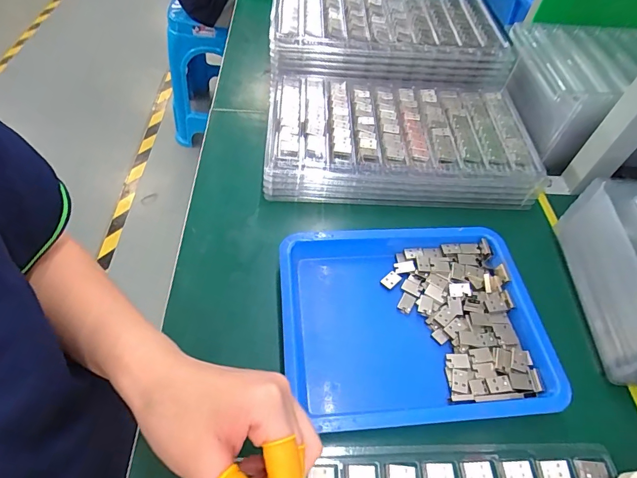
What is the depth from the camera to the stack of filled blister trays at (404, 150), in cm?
46.5
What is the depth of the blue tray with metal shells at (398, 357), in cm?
34.2
